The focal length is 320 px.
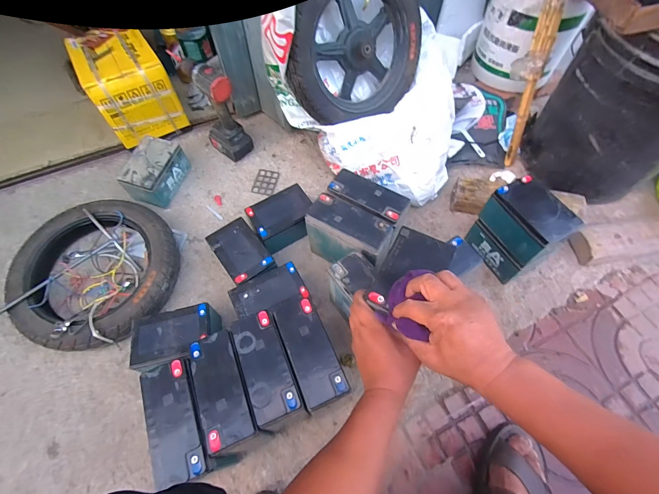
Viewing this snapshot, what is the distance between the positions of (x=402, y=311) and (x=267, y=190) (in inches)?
24.14

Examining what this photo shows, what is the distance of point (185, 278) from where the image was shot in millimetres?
797

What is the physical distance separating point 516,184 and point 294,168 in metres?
0.57

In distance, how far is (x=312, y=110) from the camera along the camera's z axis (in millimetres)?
751

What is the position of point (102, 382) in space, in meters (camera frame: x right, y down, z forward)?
(-0.472, 0.282, 0.671)

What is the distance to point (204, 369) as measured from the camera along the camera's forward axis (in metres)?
0.53

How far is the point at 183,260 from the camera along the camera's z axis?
0.81 meters

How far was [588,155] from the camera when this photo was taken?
2.508 ft

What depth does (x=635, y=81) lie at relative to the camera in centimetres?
61.4

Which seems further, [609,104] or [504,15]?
[504,15]

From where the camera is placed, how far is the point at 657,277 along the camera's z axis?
2.714 feet

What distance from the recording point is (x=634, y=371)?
0.71m

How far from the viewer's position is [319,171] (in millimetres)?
949

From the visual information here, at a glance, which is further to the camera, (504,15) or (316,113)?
(504,15)

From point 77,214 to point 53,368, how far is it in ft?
1.16

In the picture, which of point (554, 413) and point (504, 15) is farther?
point (504, 15)

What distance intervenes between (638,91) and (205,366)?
0.95m

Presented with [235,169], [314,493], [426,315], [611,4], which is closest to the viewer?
[314,493]

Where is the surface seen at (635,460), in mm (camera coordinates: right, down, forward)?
(248, 173, 261)

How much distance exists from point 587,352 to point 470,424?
0.33 metres

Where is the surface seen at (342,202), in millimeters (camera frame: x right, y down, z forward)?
(29, -97, 698)

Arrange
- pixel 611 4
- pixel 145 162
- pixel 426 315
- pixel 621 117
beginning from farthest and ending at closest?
pixel 145 162
pixel 621 117
pixel 611 4
pixel 426 315

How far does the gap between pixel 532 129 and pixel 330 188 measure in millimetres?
646
